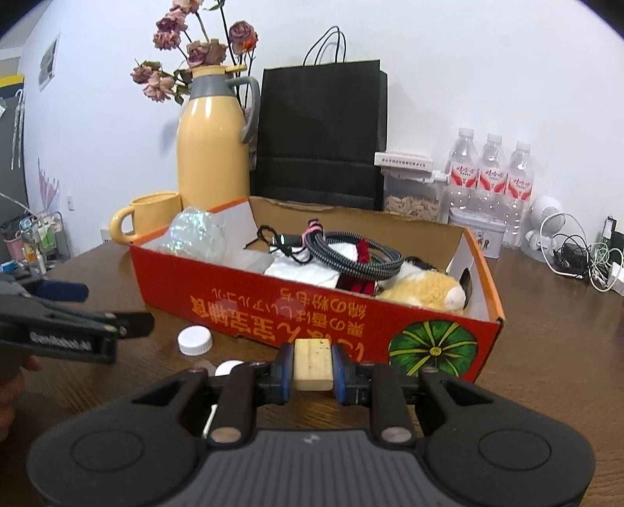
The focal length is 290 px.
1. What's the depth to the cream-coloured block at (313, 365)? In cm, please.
11.4 cm
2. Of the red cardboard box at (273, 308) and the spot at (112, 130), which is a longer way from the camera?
The spot at (112, 130)
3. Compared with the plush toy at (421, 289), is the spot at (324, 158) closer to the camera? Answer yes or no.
No
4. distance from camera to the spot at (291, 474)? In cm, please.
4.4 cm
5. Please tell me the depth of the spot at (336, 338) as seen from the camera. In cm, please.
19.7 cm
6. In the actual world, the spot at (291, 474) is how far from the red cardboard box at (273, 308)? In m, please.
0.164 m
